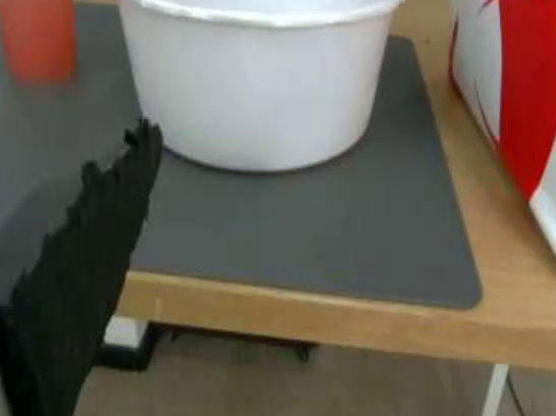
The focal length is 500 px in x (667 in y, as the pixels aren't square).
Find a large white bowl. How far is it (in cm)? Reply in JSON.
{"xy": [255, 35], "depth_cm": 29.9}
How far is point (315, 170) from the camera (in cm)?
37.0
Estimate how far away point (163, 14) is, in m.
0.303
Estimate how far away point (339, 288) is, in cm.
27.6
